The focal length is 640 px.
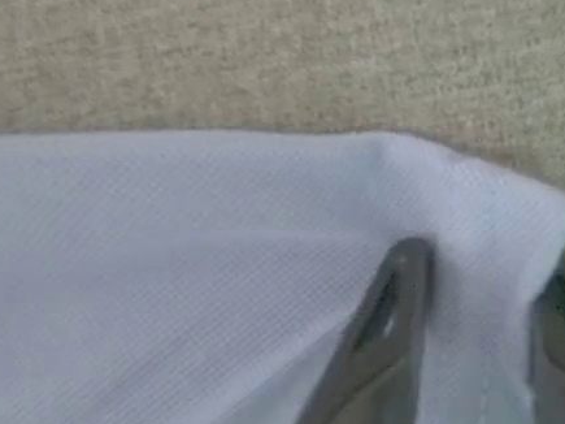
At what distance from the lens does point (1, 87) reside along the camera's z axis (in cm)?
12.5

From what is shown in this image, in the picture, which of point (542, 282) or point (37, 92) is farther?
point (37, 92)

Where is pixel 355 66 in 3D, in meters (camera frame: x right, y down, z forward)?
(0.011, -0.022, 0.099)

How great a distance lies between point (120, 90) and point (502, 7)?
0.206 feet

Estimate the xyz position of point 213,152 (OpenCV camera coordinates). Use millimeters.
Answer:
(-10, -9, 104)

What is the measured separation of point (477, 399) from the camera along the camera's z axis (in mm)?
89

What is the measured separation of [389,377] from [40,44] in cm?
8.4

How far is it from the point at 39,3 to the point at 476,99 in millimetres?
75

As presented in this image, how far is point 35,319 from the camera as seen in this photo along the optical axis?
11.7cm

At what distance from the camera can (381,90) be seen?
0.098m

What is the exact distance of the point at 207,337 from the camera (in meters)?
0.106

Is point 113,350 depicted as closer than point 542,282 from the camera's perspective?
No

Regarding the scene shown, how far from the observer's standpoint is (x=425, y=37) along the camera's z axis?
0.095m

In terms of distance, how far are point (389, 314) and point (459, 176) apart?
22 millimetres

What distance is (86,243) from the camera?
0.113m

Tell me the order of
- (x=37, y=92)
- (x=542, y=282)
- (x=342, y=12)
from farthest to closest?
1. (x=37, y=92)
2. (x=342, y=12)
3. (x=542, y=282)

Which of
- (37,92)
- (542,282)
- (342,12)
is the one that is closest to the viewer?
(542,282)

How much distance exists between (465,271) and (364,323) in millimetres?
18

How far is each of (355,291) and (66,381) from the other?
0.050m

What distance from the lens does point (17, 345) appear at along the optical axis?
4.67 inches

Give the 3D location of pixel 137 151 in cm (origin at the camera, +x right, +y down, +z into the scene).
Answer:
(-2.1, -0.9, 10.9)

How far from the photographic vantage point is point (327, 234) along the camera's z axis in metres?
0.098
